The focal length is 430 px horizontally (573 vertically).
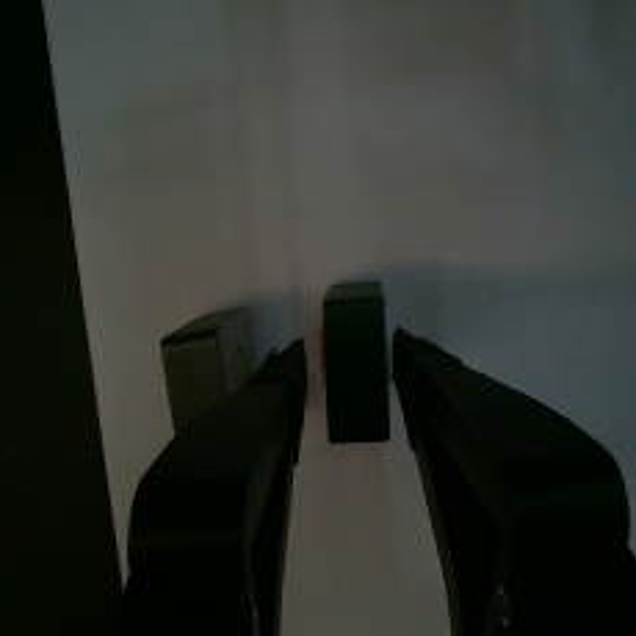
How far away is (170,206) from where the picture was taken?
0.593 feet

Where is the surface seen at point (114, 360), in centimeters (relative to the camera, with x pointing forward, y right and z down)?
(19.1, -8.9, 1.4)

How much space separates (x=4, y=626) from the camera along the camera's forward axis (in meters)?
0.21

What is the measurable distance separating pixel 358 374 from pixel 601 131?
0.12 metres

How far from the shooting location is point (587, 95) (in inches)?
6.27

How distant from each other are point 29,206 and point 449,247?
17.8cm

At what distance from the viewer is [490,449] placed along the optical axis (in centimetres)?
7.9

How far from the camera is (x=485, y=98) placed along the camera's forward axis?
0.16 metres

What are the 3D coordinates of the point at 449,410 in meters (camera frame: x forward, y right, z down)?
(0.096, 0.029, 0.015)

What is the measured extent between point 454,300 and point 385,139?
55mm

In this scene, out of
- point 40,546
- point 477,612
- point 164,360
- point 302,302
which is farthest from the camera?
point 40,546

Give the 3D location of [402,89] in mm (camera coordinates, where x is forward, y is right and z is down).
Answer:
(166, 33, -67)

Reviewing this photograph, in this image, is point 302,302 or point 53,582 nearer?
point 302,302

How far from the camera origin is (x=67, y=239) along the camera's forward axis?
0.19 m

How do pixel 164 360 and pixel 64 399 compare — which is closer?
pixel 164 360

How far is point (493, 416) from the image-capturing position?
0.09 meters

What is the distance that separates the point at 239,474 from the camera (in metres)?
0.08

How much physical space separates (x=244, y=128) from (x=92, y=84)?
0.07m

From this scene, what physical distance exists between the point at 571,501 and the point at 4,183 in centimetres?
22.2

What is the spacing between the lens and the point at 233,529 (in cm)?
7.1

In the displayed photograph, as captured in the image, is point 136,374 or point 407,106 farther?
point 136,374

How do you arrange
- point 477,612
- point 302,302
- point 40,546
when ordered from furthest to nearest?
point 40,546
point 302,302
point 477,612

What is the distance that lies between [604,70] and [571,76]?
1.2cm
